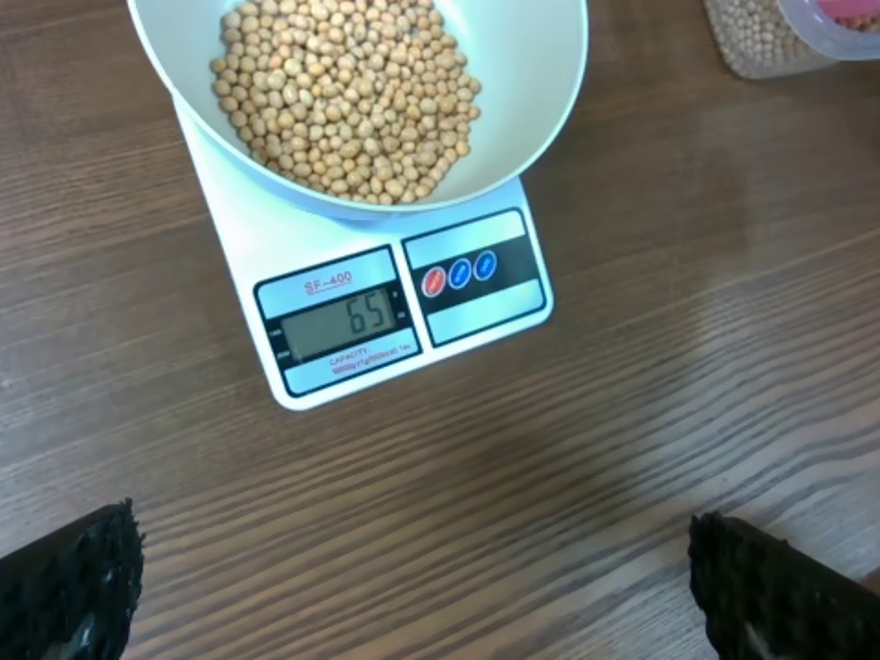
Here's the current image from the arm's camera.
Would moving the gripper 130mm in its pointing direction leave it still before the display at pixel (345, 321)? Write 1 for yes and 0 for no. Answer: 1
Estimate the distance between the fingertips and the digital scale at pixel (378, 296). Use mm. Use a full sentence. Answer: Measured from the fingertips, the digital scale at pixel (378, 296) is 200mm away.
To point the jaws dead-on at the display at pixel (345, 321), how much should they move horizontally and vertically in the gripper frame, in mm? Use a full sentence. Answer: Aligning the claw with the display at pixel (345, 321) in gripper coordinates takes 40mm to the left and 48mm down.
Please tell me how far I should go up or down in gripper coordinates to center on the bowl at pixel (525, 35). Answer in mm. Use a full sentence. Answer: For the arm to point straight at the bowl at pixel (525, 35), its up/down shift in the tool frame is 74mm up.
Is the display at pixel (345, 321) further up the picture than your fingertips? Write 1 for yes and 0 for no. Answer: 1.
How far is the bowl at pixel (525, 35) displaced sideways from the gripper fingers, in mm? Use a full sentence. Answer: Relative to the jaws, the side-to-side position of the bowl at pixel (525, 35) is 42mm to the right.
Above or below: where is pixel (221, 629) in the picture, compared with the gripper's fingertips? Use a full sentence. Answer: In the picture, pixel (221, 629) is below the gripper's fingertips.
